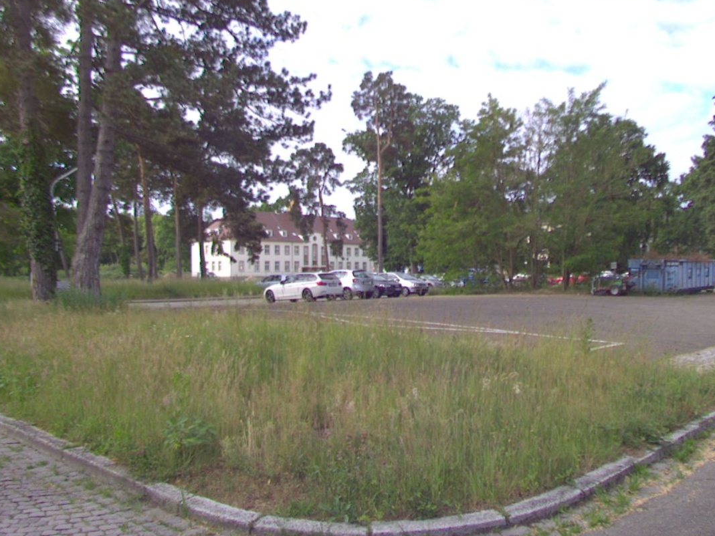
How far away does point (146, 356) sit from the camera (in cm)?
701

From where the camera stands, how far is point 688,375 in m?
7.84

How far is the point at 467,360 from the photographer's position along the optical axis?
7.17 m

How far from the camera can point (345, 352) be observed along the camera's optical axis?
24.7 ft

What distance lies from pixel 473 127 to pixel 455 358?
3005 cm

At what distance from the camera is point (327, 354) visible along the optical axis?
7.61 m

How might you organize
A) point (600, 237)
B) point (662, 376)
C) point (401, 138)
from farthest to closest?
point (401, 138)
point (600, 237)
point (662, 376)

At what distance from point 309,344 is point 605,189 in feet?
88.6

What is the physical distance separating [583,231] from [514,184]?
4207 millimetres

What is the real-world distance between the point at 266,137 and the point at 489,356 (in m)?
18.6

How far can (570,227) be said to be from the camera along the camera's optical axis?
32510 millimetres

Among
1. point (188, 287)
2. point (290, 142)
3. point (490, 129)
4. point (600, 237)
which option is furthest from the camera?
point (188, 287)

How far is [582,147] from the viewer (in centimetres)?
3273

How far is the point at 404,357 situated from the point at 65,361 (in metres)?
4.05

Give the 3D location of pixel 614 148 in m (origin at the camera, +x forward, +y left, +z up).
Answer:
(31.79, -12.52, 5.69)

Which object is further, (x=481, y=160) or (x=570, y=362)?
(x=481, y=160)

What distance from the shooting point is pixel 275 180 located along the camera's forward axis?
2445 centimetres

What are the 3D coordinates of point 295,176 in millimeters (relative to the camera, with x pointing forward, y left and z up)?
(25117, 2275, 3341)

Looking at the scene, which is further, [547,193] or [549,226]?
[549,226]

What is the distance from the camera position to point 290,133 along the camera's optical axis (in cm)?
2460

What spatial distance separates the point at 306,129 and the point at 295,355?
16977 millimetres

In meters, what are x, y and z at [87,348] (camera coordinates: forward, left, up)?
(7.77, 3.05, -0.89)

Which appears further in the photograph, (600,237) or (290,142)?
(600,237)
